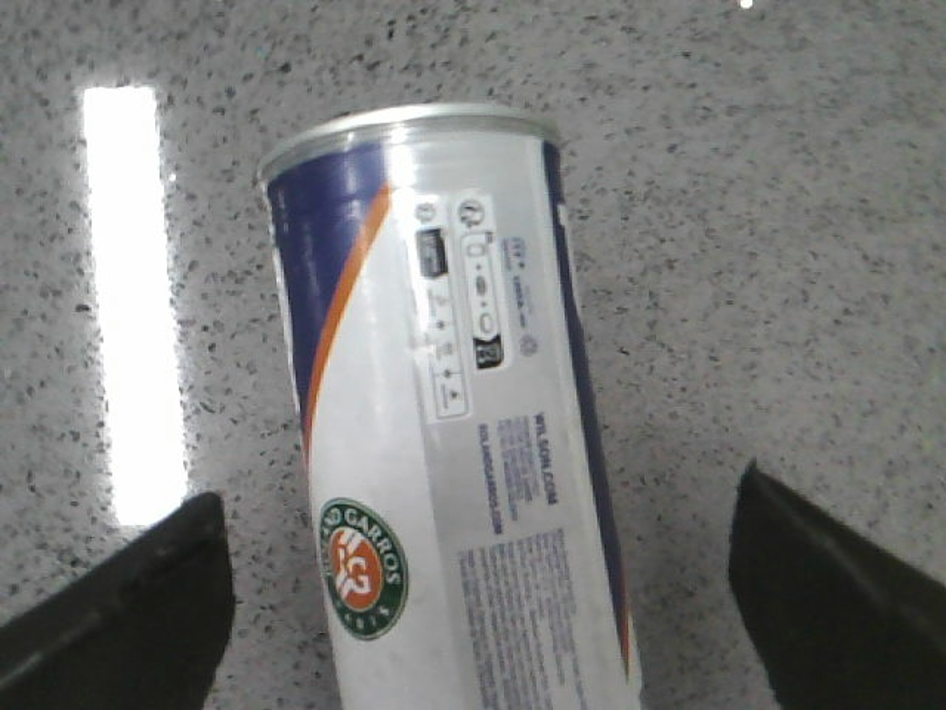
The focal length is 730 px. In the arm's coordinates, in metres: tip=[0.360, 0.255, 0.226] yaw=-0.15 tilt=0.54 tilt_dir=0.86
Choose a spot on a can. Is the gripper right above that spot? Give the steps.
Can: at (460, 443)
Where the gripper would land: (436, 510)
Error right in the picture: about 0.005 m
Error up in the picture: about 0.014 m
Picture right, in the arm's axes = (cos(yaw), sin(yaw)) = (cos(-0.15), sin(-0.15)) = (0.989, -0.149)
Picture up, in the arm's axes = (-sin(yaw), cos(yaw)) = (0.149, 0.989)
Move = error right * picture right + error up * picture up = 0.005 * (0.989, -0.149) + 0.014 * (0.149, 0.989) = (0.007, 0.013) m
New position = tip + move = (0.360, 0.255) + (0.007, 0.013) = (0.367, 0.268) m
Distance to move = sqrt(0.007^2 + 0.013^2) = 0.015 m
Lined up (within 0.02 m)? 0.015 < 0.02, so yes
